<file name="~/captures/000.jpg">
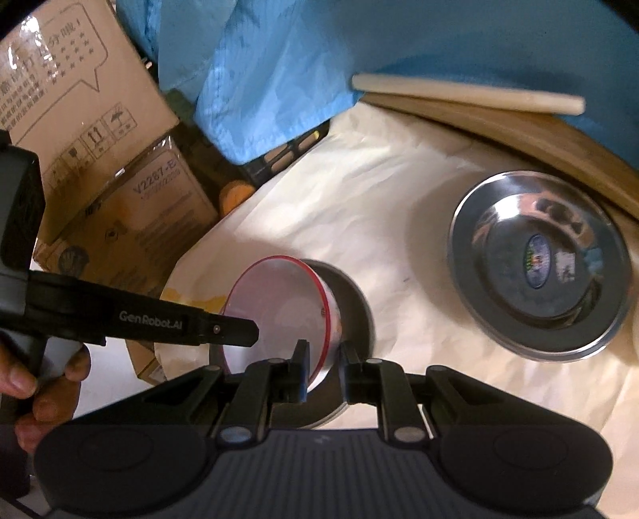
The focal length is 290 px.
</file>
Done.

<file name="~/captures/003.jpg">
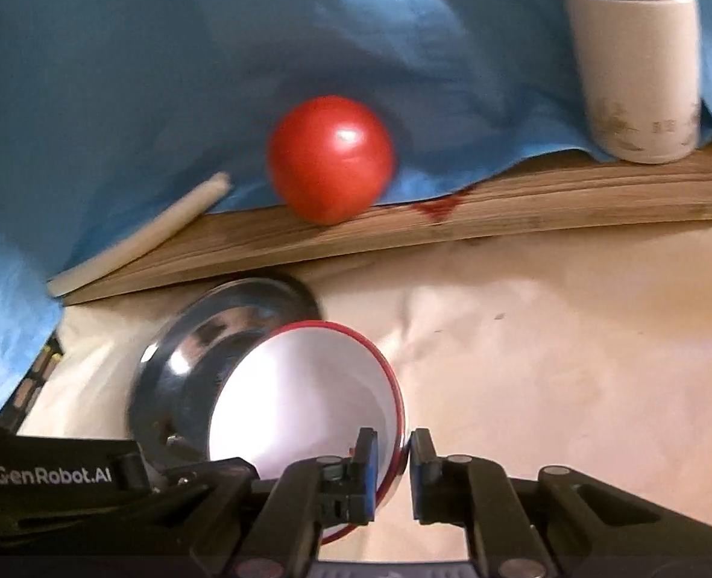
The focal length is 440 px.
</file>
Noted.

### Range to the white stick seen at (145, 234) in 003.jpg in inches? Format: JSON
{"result_in": 12.5}

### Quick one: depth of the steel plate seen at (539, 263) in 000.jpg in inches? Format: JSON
{"result_in": 7.3}

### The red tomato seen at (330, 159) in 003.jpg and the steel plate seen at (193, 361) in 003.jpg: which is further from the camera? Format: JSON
{"result": "steel plate"}

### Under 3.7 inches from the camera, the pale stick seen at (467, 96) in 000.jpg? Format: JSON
{"result": false}

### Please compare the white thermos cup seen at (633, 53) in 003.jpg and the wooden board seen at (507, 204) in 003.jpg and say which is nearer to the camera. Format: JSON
{"result": "white thermos cup"}

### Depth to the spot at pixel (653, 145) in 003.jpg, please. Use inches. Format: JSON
{"result_in": 5.9}

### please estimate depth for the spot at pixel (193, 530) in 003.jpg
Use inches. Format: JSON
{"result_in": 2.4}

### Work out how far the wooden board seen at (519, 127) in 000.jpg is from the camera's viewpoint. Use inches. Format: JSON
{"result_in": 7.1}

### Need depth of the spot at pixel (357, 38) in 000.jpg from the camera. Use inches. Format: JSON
{"result_in": 8.8}

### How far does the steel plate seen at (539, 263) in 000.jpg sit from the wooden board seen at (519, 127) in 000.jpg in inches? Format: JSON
{"result_in": 4.4}

